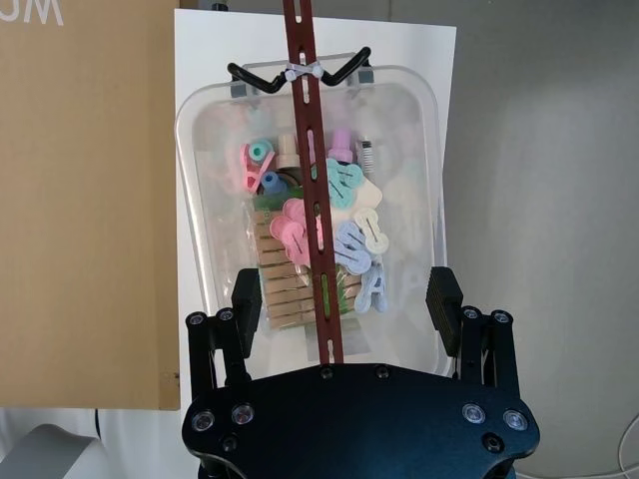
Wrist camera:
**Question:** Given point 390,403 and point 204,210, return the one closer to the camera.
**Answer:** Point 390,403.

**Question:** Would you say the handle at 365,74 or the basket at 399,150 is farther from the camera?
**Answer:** The basket.

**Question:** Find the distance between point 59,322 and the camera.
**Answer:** Around 49.3cm.

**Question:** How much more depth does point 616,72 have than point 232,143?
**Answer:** Around 58.7cm.

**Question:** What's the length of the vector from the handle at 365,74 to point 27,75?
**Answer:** Around 39.7cm.

